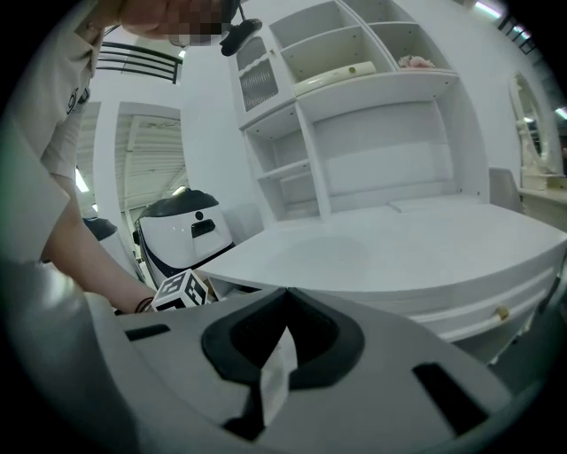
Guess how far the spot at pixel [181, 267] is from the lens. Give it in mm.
583 mm.
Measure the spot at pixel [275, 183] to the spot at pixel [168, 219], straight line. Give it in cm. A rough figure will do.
60 cm.
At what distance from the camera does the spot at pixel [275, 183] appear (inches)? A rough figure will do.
28 in.
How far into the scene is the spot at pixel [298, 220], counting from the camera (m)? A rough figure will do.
0.66 m.
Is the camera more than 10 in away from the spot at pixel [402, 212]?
Yes.
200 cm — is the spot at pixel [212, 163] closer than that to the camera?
Yes.
